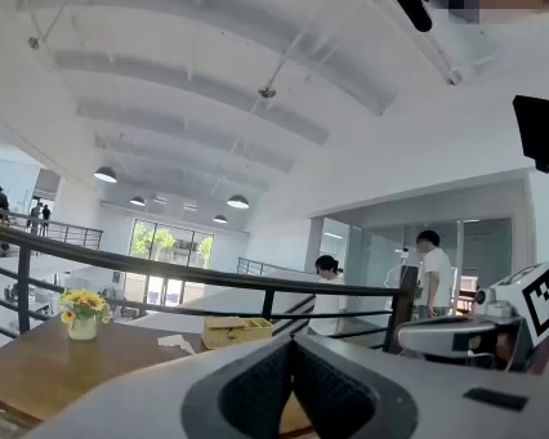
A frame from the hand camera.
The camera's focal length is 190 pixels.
Question: Distance of the paper at pixel (174, 344) from the lens, in cm?
Answer: Around 63 centimetres.

Question: how far away is the point at (231, 264) from the camera in this shot
In cm, please.
Answer: That's 603 centimetres.

Question: Which is at a greater distance from the camera, the point at (445, 361) or the point at (286, 72)?
Answer: The more distant is the point at (286, 72).

Question: How far do you reckon the paper at pixel (174, 344) is from the point at (139, 228), in cm?
Answer: It comes to 611 centimetres.

Question: Tell me how far into the scene the point at (139, 228) sits, measured from the camera. In cm, please.
Answer: About 543 centimetres.

Question: For the log: distance between the point at (286, 72) and the point at (413, 112), in cm?
Answer: Straight line: 188 centimetres.

Question: What is the depth value of the point at (413, 112), in cm?
Answer: Roughly 208 centimetres from the viewpoint.

Question: Where along the depth axis is the point at (137, 130), counting from the camera, in cm?
Answer: Roughly 410 centimetres.

